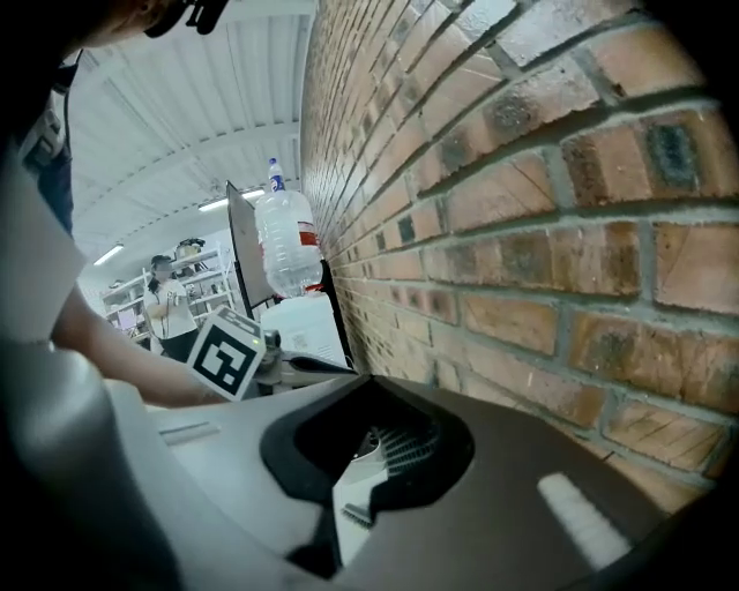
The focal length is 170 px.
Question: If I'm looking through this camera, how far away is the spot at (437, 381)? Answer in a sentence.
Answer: The spot at (437, 381) has a depth from the camera of 30 cm.

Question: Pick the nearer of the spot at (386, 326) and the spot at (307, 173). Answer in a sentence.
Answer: Depth-wise, of the spot at (386, 326) and the spot at (307, 173), the nearer is the spot at (386, 326).

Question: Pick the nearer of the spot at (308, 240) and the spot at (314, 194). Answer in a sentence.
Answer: Of the spot at (314, 194) and the spot at (308, 240), the one nearer the lens is the spot at (308, 240).

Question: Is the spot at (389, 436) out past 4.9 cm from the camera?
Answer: yes

